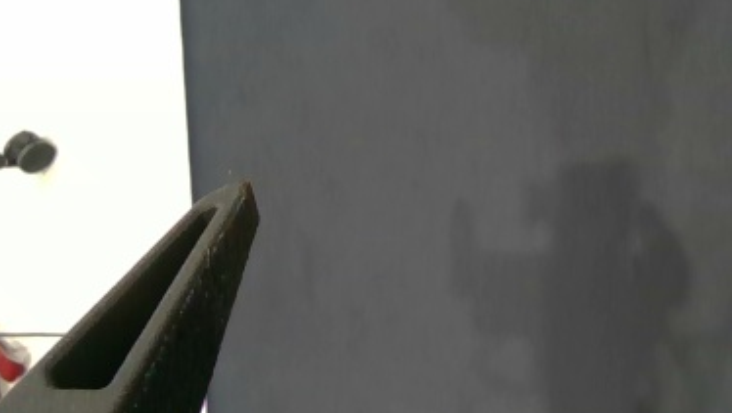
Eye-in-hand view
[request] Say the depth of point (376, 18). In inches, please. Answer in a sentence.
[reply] Along the camera's viewing axis, point (376, 18) is 15 inches out.
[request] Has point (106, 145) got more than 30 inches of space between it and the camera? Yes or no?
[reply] Yes.
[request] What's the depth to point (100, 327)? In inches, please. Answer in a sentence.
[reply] Relative to the camera, point (100, 327) sits at a depth of 4 inches.
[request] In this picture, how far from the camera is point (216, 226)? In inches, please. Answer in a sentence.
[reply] Measured from the camera, point (216, 226) is 4 inches away.
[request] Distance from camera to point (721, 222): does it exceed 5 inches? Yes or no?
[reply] Yes.
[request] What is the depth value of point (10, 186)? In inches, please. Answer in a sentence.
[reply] From where the picture was taken, point (10, 186) is about 57 inches away.
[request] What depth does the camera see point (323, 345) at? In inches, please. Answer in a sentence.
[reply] The distance from the camera to point (323, 345) is 16 inches.
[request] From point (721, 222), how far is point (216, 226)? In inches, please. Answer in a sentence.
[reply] The real-world distance between point (721, 222) and point (216, 226) is approximately 12 inches.
